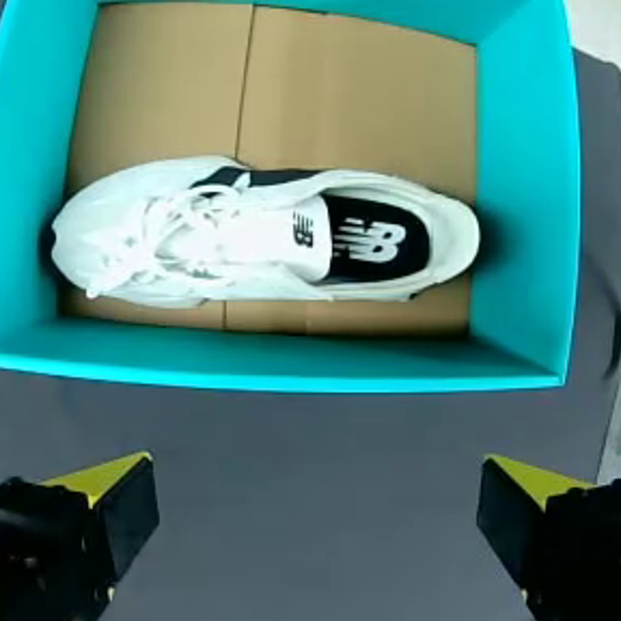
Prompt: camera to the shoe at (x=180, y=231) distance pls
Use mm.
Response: 266 mm

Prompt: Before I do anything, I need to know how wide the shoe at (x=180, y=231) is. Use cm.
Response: 8.0 cm

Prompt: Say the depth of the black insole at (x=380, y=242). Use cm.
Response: 31.9 cm

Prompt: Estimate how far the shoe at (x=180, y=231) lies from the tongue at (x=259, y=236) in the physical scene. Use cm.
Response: 5.0 cm

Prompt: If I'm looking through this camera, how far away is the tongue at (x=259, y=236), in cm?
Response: 26.5 cm

